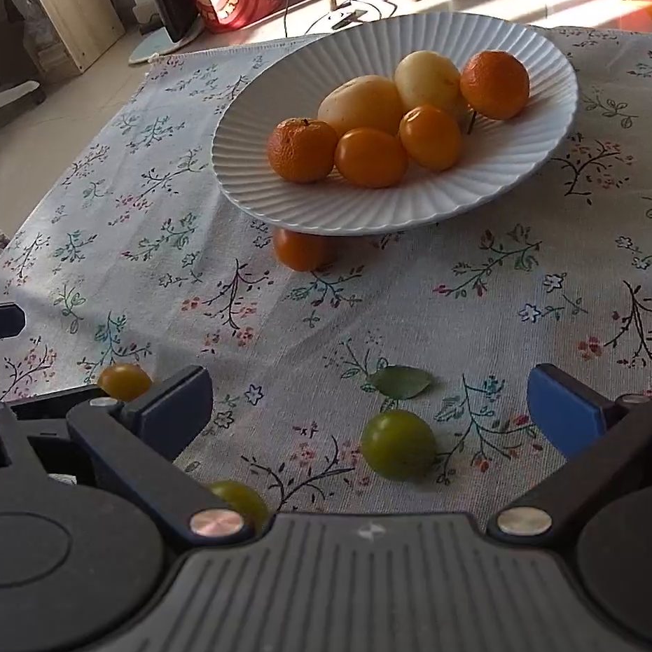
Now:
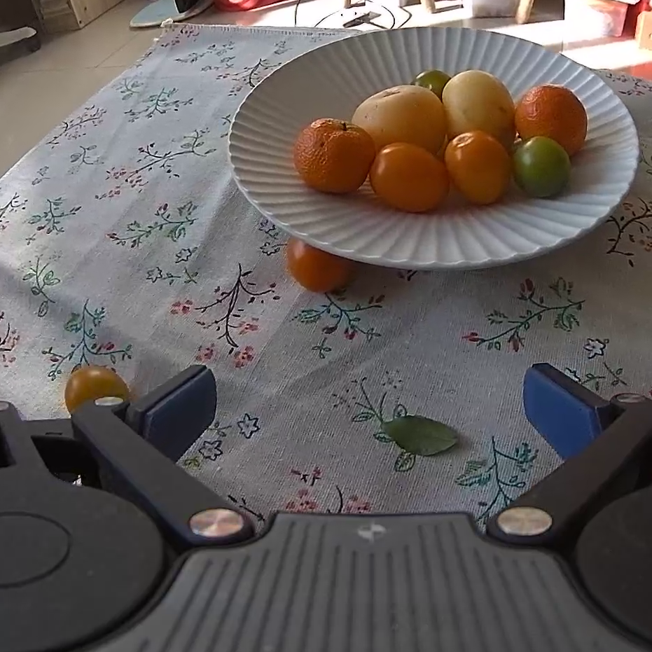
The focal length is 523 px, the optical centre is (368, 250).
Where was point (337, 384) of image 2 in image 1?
[327, 347]
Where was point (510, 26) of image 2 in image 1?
[491, 1]
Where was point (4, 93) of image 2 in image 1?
[18, 147]
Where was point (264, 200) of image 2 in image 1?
[245, 199]
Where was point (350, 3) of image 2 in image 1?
[336, 5]
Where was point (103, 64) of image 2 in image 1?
[109, 103]
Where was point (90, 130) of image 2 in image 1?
[97, 166]
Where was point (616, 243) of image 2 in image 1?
[573, 185]
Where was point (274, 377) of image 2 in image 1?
[272, 349]
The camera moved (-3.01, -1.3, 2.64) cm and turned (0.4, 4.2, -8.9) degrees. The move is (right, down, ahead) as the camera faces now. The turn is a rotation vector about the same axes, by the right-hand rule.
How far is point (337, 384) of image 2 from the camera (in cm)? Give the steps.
In image 1: (327, 347)
Lens distortion: small
Without the rotation = (327, 347) rotated by (-0.4, -4.2, 8.9) degrees = (273, 341)
Shift in x = 273 − 337 = -64 px
Pixels from centre = 273 − 368 = -95 px
Depth = (focal length × move right − pixels from centre × move ahead) ÷ shift = (523 × (-3.01) − (-95) × 2.64) ÷ (-64) = (-1574.23 − (-250.8)) ÷ (-64) = -1323.43 ÷ (-64) = 20.7 cm
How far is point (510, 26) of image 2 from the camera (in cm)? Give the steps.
In image 1: (491, 1)
Lens distortion: too large to triangulate
Depth by eye ≈ 110.8 cm
